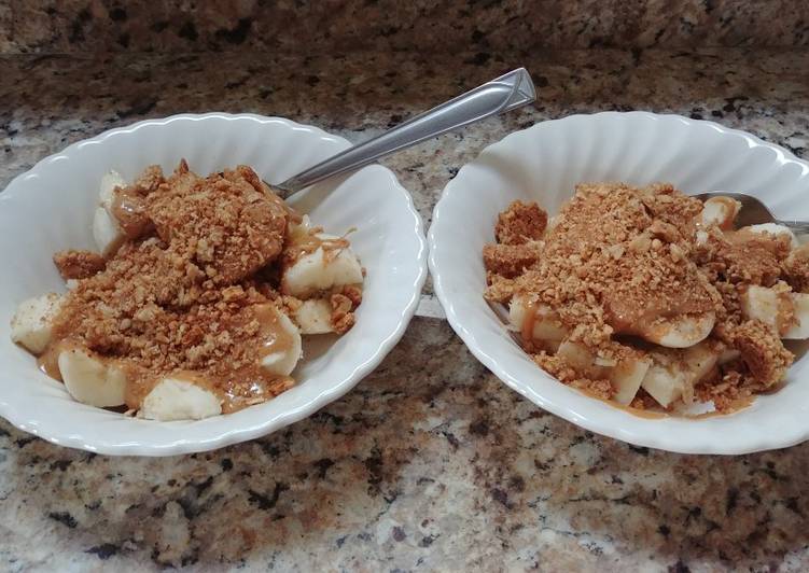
Of pixel (253,23) and pixel (408,474), the shallower in depth is pixel (408,474).
Between pixel (127,19) and the metal spoon seen at (423,128), the one that lies farther from the camera is pixel (127,19).
The banana slice seen at (106,217) lies at roughly 17.1 inches from the camera.
